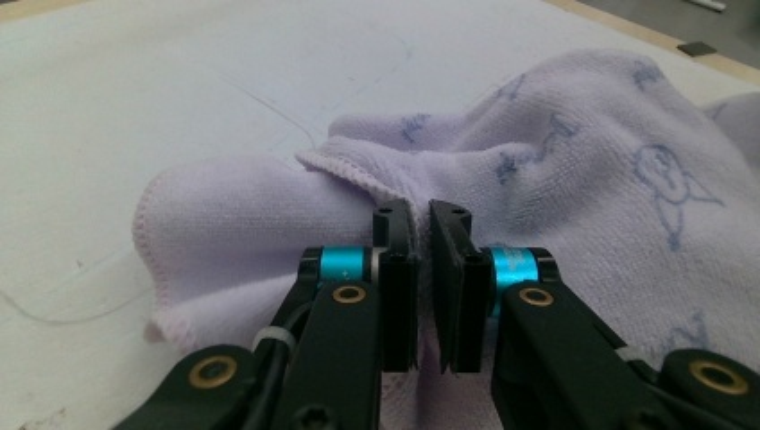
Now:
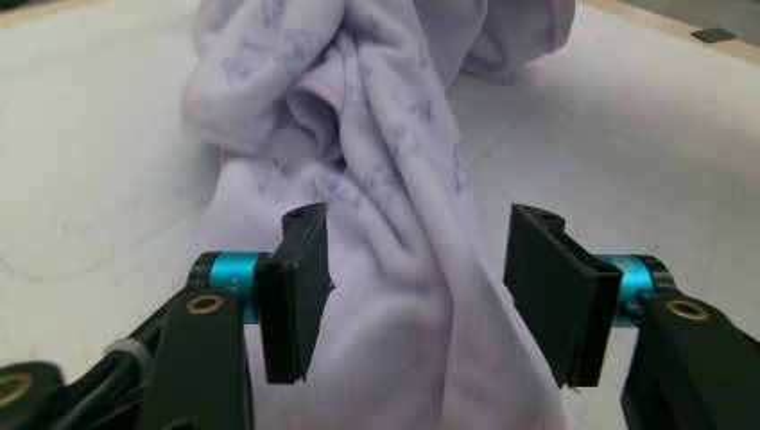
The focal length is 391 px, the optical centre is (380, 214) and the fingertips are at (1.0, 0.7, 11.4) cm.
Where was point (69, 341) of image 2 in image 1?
[103, 394]
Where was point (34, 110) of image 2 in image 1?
[28, 124]
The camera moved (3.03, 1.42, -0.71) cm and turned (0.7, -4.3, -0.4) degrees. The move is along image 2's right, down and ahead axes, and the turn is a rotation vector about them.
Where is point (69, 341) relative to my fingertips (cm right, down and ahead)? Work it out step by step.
Same point in image 1: (103, 394)
Lens distortion: small
Corrected for the turn = (103, 394) rotated by (-0.7, 4.3, 0.4) degrees = (142, 389)
Parallax in x = 142 − 69 = 73 px
Pixels from centre = 142 − 380 = -238 px
Depth = (focal length × move right − pixels from centre × move ahead) ÷ parallax = (391 × 3.03 − (-238) × (-0.71)) ÷ 73 = (1184.73 − 168.98) ÷ 73 = 1015.75 ÷ 73 = 13.9 cm
Right of the camera = (x − centre x) × depth ÷ focal length = (69 − 380) × 13.9 ÷ 391 = -11.1 cm
Down from the camera = (y − centre y) × depth ÷ focal length = (341 − 214) × 13.9 ÷ 391 = 4.5 cm
From the fingertips = (right, down, depth) − fingertips = (-11.1, 4.5, 13.9) − (1.0, 0.7, 11.4) = (-12.1, 3.8, 2.5) cm
If I closed now, would that point be between the fingertips? no
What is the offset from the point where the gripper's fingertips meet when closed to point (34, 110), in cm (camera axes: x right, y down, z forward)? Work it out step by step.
Same point in image 1: (28, 124)
Lens distortion: small
Corrected for the turn = (28, 124) rotated by (-0.7, 4.3, 0.4) degrees = (79, 132)
Parallax in x = 79 − 34 = 45 px
Pixels from centre = 79 − 380 = -301 px
Depth = (focal length × move right − pixels from centre × move ahead) ÷ parallax = (391 × 3.03 − (-301) × (-0.71)) ÷ 45 = (1184.73 − 213.71) ÷ 45 = 971.02 ÷ 45 = 21.6 cm
Right of the camera ≈ -19.3 cm
Down from the camera ≈ -5.8 cm
From the fingertips = (right, down, depth) − fingertips = (-19.3, -5.8, 21.6) − (1.0, 0.7, 11.4) = (-20.3, -6.5, 10.2) cm
If I closed now, would that point be between the fingertips? no
